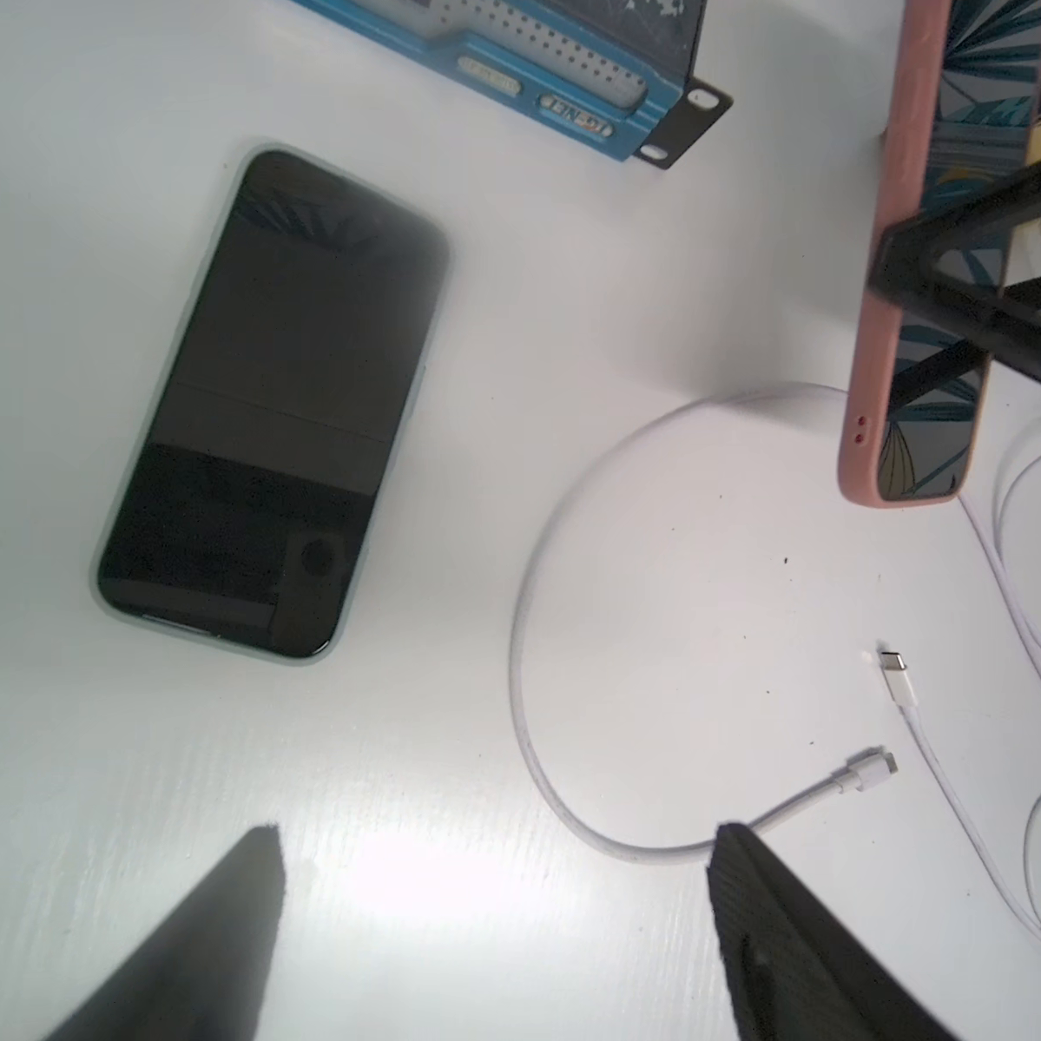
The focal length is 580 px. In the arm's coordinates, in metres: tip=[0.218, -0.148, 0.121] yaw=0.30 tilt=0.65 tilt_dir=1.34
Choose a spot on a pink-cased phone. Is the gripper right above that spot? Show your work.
Pink-cased phone: pixel (904, 174)
Going straight down, the gripper lands at: (380, 702)
Gap right in the image: about 0.136 m
Gap up in the image: about 0.149 m
Image right, in the arm's axes = (cos(yaw), sin(yaw)) = (cos(0.30), sin(0.30)) = (0.955, 0.296)
Image up, in the arm's axes = (-sin(yaw), cos(yaw)) = (-0.296, 0.955)
Move = gap right * image right + gap up * image up = 0.136 * (0.955, 0.296) + 0.149 * (-0.296, 0.955) = (0.086, 0.183) m
Target = tip + move = (0.218, -0.148) + (0.086, 0.183) = (0.304, 0.035) m
Distance to move = sqrt(0.086^2 + 0.183^2) = 0.202 m
Lined up (within 0.02 m)? 0.202 >= 0.02, so no
